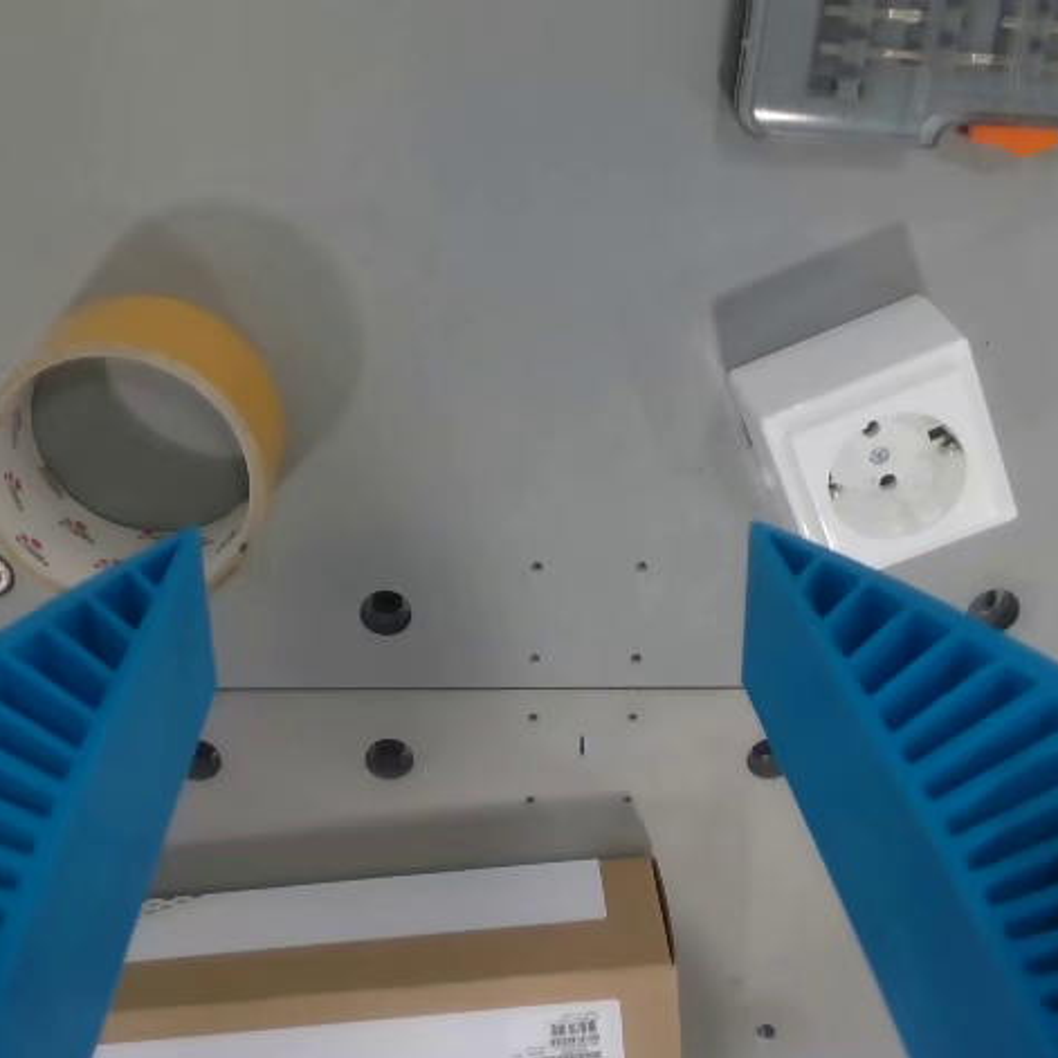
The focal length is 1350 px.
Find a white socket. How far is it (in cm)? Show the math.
Pixel: (865, 416)
Edge pixels: (835, 328), (919, 553)
Span in pixels = √((919 − 835)² + (553 − 328)²) = 240 px
Real span ≈ 7.5 cm
Depth = focal length × real span / span in pixels = 1350 × 7.5 / 240 = 42.2 cm
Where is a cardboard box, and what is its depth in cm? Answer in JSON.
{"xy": [526, 967], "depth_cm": 47.1}
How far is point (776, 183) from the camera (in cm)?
41.0
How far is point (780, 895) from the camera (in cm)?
52.9
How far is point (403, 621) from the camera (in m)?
0.475
